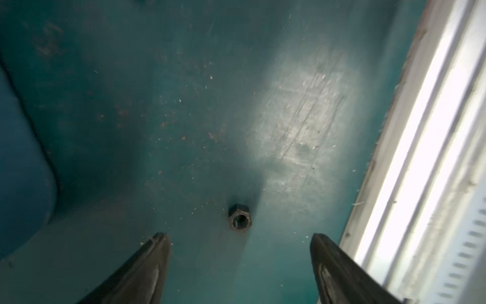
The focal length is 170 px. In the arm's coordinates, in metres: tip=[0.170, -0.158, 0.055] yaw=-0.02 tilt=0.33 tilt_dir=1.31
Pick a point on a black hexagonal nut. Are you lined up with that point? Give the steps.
Black hexagonal nut: at (238, 213)
Where the gripper would land: (236, 205)
Gap right in the picture ≈ 0.002 m
Gap up in the picture ≈ -0.005 m
Picture right, in the arm's axes = (cos(yaw), sin(yaw)) = (cos(-0.02), sin(-0.02)) = (1.000, -0.020)
Picture up, in the arm's axes = (-sin(yaw), cos(yaw)) = (0.020, 1.000)
Move = gap right × picture right + gap up × picture up = 0.002 × (1.000, -0.020) + (-0.005) × (0.020, 1.000) = (0.002, -0.005) m
New position = tip + move = (0.170, -0.158) + (0.002, -0.005) = (0.172, -0.163) m
Distance to move = √(0.002² + (-0.005)²) = 0.005 m
Lined up (within 0.02 m)? 0.005 < 0.02, so yes
